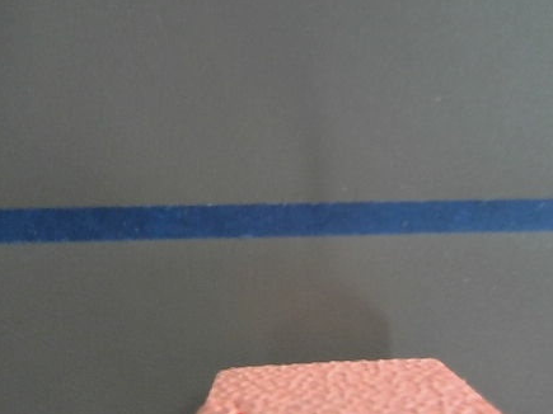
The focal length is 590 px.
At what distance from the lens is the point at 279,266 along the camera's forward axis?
6.89 inches

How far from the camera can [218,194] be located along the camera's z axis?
6.91 inches

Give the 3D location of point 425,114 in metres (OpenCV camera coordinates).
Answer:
(0.045, -0.028, 0.179)

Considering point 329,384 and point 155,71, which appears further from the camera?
point 155,71

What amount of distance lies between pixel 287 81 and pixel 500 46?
6.7cm

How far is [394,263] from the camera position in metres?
0.176

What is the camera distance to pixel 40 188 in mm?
174

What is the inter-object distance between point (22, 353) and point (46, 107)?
0.234ft

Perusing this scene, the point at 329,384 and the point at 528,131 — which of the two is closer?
the point at 329,384

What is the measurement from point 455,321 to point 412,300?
1.5 cm

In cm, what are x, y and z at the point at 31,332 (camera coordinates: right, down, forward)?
(-7.0, 3.6, 17.2)

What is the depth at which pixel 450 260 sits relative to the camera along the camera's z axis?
177 mm

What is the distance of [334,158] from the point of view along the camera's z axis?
6.98 inches

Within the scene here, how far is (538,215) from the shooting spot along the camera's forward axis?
0.586 feet

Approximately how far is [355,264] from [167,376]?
6.4 centimetres

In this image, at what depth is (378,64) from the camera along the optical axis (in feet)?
0.588

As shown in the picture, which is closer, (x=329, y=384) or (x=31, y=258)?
(x=329, y=384)

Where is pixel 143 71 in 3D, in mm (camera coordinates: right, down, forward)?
(-39, -40, 177)

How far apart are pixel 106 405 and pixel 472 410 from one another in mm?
105

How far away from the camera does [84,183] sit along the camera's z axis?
17.5 cm

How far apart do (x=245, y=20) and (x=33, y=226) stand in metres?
0.087
